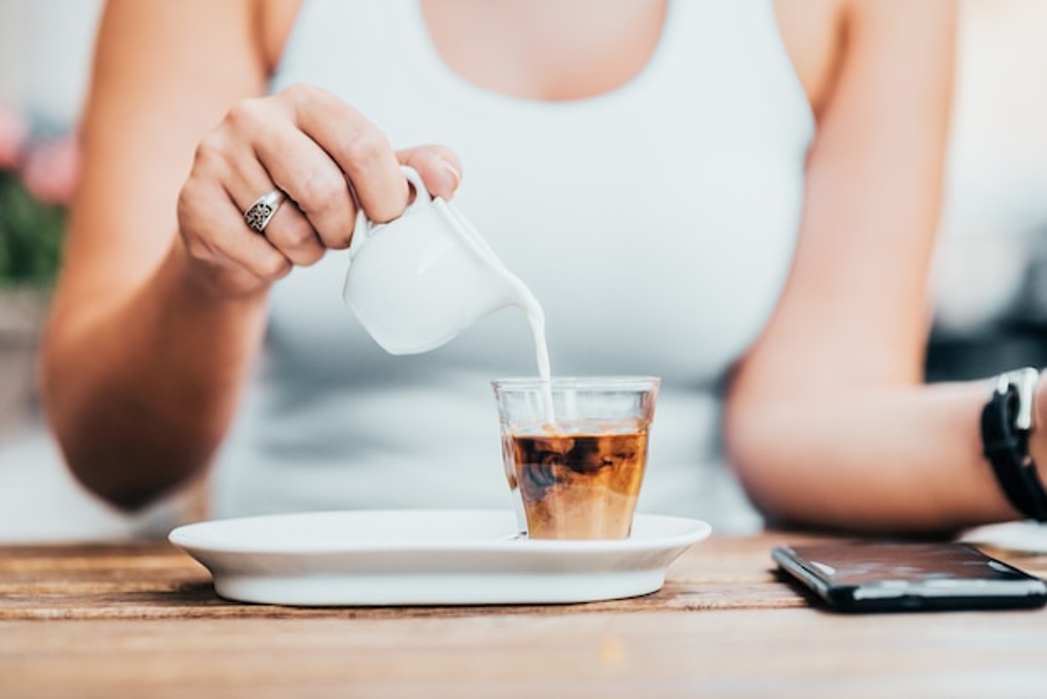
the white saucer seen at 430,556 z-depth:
25.9 inches.
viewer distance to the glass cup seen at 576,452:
28.6 inches.
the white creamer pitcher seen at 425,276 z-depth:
28.6 inches.
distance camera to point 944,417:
34.9 inches.
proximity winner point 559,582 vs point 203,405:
Point 559,582.
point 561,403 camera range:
28.8 inches.
